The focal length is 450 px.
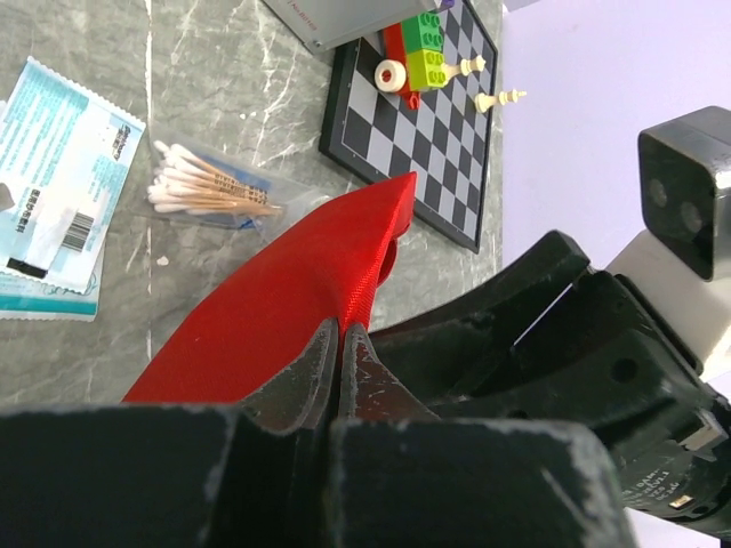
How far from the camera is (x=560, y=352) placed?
0.163 metres

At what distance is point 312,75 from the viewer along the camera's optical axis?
377 millimetres

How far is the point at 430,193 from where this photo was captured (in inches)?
19.64

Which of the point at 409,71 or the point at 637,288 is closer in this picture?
the point at 637,288

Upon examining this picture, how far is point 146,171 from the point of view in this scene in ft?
0.870

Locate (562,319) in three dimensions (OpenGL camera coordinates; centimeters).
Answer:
(7.5, -1.6, -16.8)

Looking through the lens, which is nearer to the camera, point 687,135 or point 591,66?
point 687,135

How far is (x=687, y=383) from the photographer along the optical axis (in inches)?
4.61

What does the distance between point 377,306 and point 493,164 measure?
1.262 ft

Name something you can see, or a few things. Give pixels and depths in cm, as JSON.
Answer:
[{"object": "red pouch", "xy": [274, 297], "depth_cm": 17.6}]

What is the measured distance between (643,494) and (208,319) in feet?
0.585

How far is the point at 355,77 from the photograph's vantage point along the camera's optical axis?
1.282ft

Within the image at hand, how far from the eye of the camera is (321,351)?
0.368 feet

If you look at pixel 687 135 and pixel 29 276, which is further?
pixel 29 276

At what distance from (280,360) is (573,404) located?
0.307 ft

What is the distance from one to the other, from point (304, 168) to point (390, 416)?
1.059 feet

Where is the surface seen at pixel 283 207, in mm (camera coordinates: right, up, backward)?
(-63, 55, -353)

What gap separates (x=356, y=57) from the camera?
0.391m
